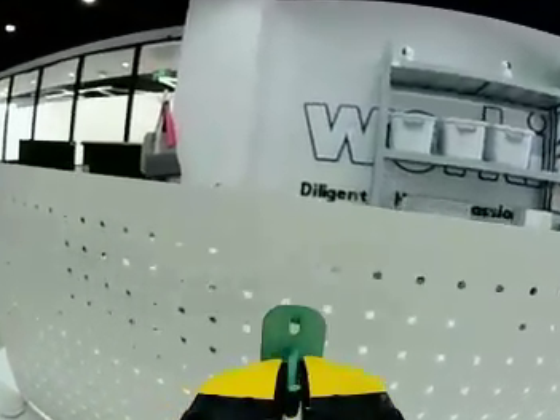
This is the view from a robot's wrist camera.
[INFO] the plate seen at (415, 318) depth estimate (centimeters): 18.5
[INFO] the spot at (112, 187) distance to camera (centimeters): 23.5
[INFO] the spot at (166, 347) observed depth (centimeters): 24.0
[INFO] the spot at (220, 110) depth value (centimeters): 249.8
